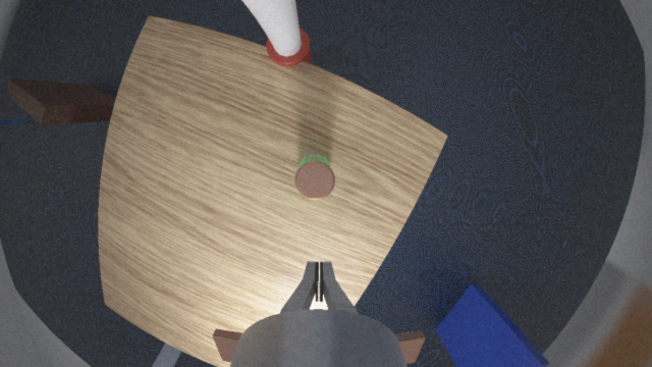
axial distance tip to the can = 231 millimeters.
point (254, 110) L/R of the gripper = Left.
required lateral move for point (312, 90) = Left.
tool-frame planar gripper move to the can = Left: 8 millimeters and up: 20 millimeters.
